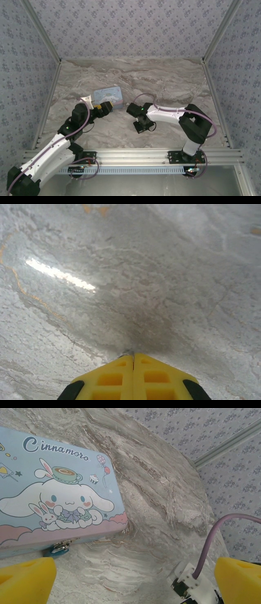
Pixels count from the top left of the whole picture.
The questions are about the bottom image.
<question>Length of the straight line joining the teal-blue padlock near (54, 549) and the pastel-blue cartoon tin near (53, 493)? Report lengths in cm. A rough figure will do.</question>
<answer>7 cm</answer>
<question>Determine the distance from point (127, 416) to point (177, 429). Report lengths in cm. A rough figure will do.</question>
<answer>25 cm</answer>
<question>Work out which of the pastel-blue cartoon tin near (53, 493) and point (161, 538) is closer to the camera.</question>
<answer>the pastel-blue cartoon tin near (53, 493)</answer>
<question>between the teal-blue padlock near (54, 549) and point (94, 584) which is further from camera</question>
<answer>point (94, 584)</answer>
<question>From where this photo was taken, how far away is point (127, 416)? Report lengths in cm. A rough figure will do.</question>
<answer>54 cm</answer>
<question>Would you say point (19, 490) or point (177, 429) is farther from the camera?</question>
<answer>point (177, 429)</answer>
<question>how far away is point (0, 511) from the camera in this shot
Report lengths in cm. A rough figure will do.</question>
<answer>14 cm</answer>
